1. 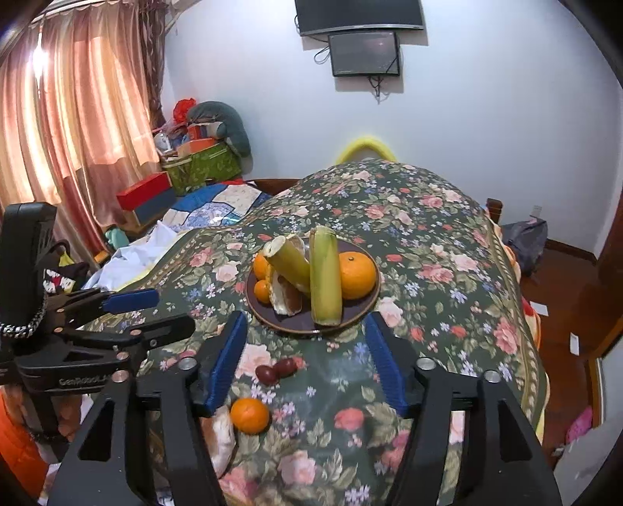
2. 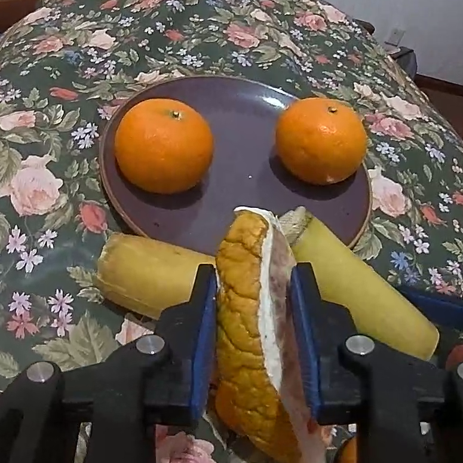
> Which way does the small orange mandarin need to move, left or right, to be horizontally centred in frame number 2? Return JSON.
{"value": "right"}
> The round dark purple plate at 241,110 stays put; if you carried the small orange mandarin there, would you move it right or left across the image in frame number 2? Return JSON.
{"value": "right"}
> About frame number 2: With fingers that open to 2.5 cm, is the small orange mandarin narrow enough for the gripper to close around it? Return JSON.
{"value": false}
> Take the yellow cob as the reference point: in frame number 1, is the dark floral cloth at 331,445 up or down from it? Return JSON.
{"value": "down"}
